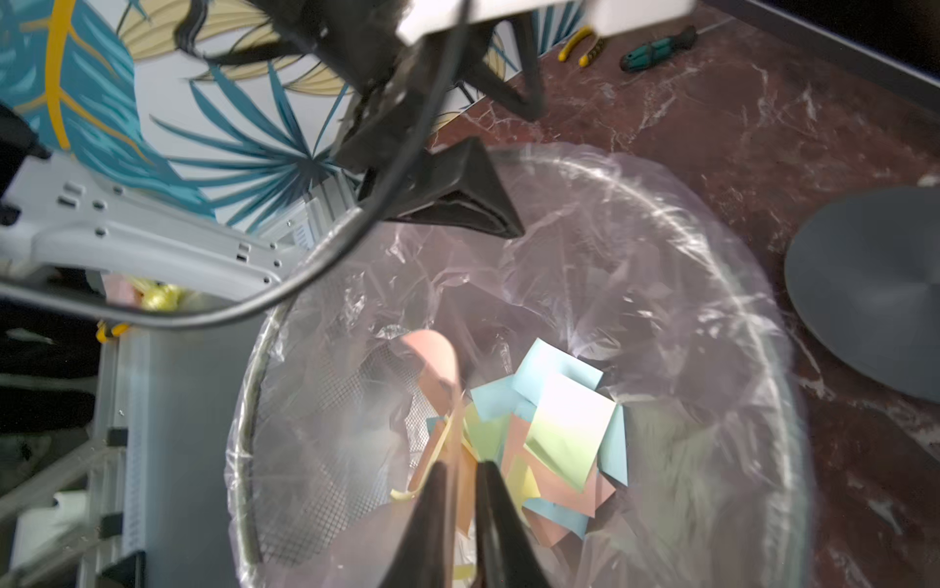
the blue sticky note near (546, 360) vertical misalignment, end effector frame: 10.1cm down
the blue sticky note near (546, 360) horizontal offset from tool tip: 7.5cm to the right
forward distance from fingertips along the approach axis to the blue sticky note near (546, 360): 18.0cm
